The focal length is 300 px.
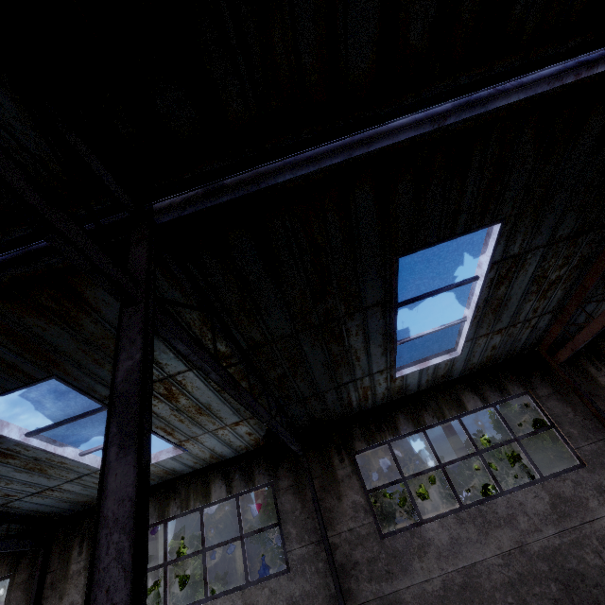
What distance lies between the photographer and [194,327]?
5109 millimetres

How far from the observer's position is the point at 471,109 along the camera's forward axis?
11.3 ft

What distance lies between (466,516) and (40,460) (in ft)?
33.5

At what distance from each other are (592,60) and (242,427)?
923cm

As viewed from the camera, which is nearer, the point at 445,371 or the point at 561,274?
the point at 561,274

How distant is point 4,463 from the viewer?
653 centimetres

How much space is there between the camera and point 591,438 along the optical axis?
8.00m

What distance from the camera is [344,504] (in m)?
8.20

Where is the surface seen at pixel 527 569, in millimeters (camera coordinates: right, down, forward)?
(5109, 6052, 6855)

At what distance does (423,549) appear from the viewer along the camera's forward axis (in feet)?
24.2

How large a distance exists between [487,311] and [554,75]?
4875 millimetres

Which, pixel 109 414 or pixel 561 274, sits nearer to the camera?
pixel 109 414

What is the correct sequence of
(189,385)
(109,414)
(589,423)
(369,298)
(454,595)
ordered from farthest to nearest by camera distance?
(589,423) → (454,595) → (189,385) → (369,298) → (109,414)

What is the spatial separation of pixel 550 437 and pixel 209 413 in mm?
30615

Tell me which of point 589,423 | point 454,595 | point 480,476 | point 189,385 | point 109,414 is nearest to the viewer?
point 109,414

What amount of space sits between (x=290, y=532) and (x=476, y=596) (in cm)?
443

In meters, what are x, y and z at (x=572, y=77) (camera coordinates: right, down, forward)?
(3.10, -2.59, 3.47)

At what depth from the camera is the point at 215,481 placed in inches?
360

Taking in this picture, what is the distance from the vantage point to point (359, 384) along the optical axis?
815cm

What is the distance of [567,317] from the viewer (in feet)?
26.4

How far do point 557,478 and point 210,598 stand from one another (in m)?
9.30

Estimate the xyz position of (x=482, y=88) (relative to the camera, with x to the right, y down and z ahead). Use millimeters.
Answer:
(2110, -2509, 3545)
